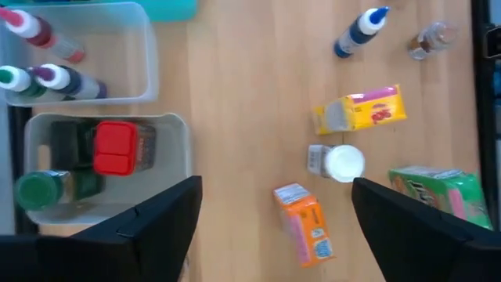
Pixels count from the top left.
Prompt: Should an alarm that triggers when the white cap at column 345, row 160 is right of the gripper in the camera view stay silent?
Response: No.

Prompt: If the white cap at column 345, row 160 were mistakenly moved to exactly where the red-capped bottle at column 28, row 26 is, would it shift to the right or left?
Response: Left.

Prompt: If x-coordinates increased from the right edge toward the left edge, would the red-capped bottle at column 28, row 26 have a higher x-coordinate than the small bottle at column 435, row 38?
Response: Yes.

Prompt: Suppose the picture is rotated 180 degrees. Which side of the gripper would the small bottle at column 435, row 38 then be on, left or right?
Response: Left.

